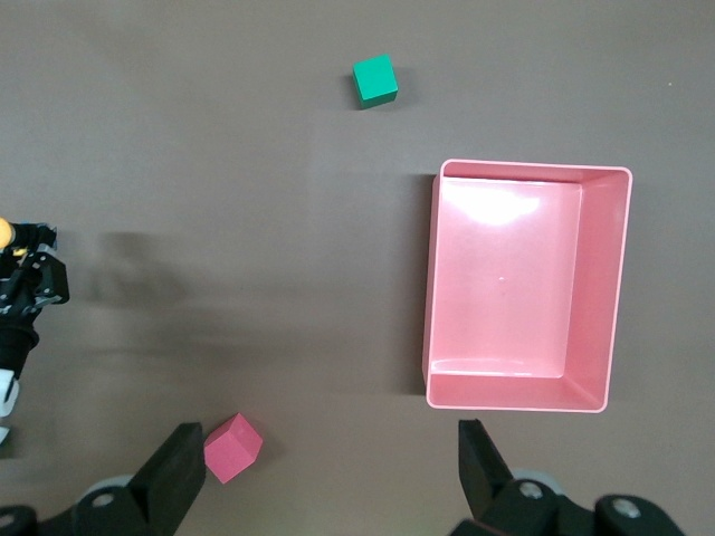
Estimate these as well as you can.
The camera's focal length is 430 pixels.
> Please determine how far apart the surface at (43, 101) and the surface at (498, 132) are. Round it.
I'd say 66 cm.
> How far is the surface at (43, 101) from where the picture was taken? Round it.
The surface at (43, 101) sits about 61 cm away.
> Depth estimate for the surface at (258, 275), please. Round it.
It's 65 cm away.
> Tell me if the surface at (124, 413) is farther away than the surface at (621, 204). Yes or no?
Yes.
> Checking: how far is the surface at (432, 65) from my camera right now? Round it.
The camera is 61 cm from the surface at (432, 65).
